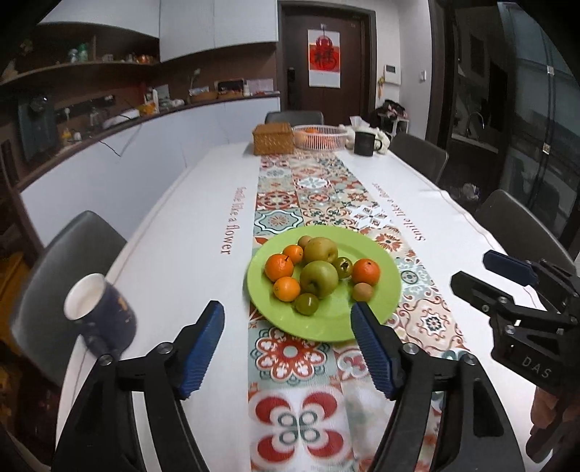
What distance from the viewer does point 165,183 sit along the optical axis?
141.5 centimetres

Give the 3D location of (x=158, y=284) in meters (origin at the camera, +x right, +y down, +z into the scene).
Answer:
(-0.211, 0.062, 0.319)

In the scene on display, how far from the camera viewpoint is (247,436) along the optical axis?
0.159m

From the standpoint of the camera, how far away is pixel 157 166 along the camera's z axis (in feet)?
4.183

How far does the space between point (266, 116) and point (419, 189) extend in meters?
1.031

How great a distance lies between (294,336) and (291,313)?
0.094ft

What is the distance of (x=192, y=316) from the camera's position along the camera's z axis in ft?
0.901

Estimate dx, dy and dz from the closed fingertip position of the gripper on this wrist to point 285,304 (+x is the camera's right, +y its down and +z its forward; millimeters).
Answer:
(-3, 39, 147)

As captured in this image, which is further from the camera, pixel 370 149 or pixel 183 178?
pixel 370 149

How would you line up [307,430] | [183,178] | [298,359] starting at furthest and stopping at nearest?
[183,178] > [298,359] > [307,430]

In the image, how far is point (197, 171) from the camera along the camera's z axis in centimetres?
73.2

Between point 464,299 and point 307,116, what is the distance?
53.84 inches

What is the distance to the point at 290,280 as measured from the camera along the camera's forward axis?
277 millimetres

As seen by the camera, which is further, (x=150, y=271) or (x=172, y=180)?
(x=172, y=180)

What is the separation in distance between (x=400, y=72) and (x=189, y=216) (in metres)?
2.453

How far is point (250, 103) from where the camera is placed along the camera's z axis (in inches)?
61.27

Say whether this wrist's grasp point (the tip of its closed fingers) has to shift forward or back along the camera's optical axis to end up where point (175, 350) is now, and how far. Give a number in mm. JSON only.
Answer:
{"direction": "back", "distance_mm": 57}

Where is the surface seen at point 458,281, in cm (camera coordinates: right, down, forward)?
(12.0, 2.4, 12.2)

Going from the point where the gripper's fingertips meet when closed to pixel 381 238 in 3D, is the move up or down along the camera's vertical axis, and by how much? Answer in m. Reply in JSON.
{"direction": "up", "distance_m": 0.051}

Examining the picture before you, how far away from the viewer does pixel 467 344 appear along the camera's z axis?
0.212 meters

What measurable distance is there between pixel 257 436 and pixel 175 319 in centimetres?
18.8

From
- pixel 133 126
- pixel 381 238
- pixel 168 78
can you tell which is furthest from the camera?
pixel 168 78

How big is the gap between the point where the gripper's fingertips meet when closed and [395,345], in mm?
69

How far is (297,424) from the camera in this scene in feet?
0.558

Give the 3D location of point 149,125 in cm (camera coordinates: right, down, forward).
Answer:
(-90.7, -80.0, 110.3)

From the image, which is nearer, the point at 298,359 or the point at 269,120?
the point at 298,359

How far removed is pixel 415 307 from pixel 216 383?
277 mm
